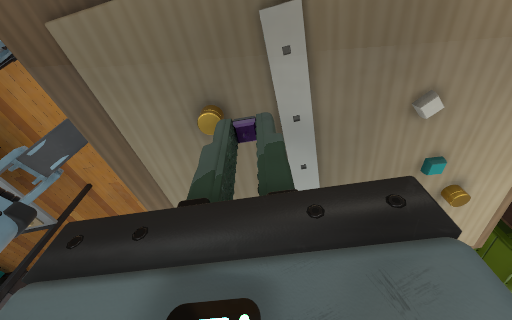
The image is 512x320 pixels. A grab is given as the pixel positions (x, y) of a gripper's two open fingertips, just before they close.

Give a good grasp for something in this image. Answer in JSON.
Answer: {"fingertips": [[413, 166], [451, 161]]}

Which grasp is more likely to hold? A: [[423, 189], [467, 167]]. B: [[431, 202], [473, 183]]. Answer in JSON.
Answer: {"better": "B", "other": "misses"}

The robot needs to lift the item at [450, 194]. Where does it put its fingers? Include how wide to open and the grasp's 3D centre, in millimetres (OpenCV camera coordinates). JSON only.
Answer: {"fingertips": [[434, 202], [471, 182]], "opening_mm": 44, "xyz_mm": [242, 40, 273]}

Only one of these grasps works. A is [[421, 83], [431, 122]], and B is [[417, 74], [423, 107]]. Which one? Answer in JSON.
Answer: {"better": "A", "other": "finger_hits_object"}

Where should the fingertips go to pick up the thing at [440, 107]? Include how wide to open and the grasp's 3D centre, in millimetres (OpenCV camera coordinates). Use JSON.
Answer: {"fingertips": [[404, 118], [448, 89]], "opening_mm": 39, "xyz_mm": [156, -51, 203]}

